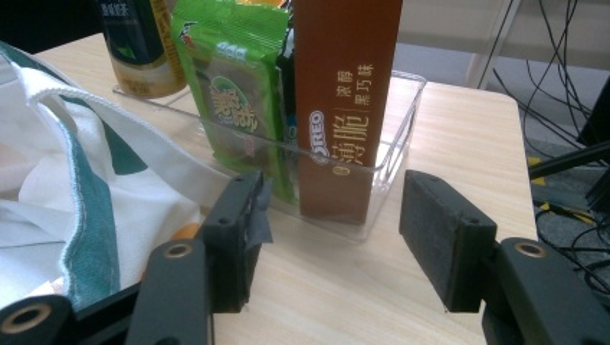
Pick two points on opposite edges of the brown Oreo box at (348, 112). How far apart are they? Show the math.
Actual size ≈ 5.3 cm
Opposite edges: (297, 112), (383, 112)
Size in pixels = 383 - 297 = 86 px
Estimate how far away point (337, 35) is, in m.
0.162
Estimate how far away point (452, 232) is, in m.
0.071
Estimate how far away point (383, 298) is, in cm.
21.6
